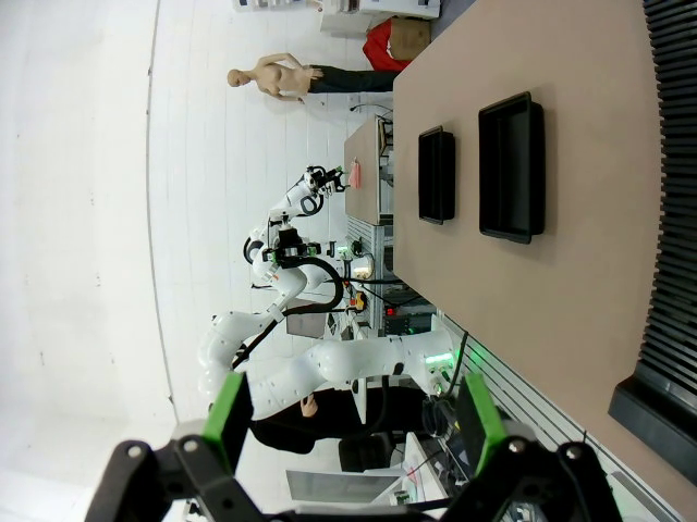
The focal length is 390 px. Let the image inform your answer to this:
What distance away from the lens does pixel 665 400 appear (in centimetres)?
22.6

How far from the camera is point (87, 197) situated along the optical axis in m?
3.085

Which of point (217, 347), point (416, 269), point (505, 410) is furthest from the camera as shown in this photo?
point (217, 347)

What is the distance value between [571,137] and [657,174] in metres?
0.136

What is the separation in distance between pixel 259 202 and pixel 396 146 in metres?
2.639

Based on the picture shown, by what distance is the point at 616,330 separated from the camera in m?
0.324

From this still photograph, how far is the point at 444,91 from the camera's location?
720mm

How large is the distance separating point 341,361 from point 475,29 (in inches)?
31.69

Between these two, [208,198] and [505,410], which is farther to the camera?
[208,198]

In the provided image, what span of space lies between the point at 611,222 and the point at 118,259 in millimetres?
3846

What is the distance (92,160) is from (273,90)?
1.859 m

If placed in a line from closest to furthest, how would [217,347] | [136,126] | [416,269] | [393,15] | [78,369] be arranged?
[416,269]
[217,347]
[393,15]
[136,126]
[78,369]

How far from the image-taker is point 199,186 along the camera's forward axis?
3357 mm

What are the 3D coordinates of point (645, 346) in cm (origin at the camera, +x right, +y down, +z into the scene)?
(25.6, 6.6, 26.2)

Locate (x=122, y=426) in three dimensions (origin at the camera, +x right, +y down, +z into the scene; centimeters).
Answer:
(-250.2, 173.2, 355.8)

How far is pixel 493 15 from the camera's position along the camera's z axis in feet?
1.602

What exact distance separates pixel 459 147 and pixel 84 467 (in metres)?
5.080

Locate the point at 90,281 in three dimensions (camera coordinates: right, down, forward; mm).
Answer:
(-2532, 104, 3245)

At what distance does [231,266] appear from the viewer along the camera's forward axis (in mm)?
3586

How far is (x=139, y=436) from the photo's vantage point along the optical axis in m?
3.620

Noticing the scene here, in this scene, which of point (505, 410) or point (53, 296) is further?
point (53, 296)

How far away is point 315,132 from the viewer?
3.500m
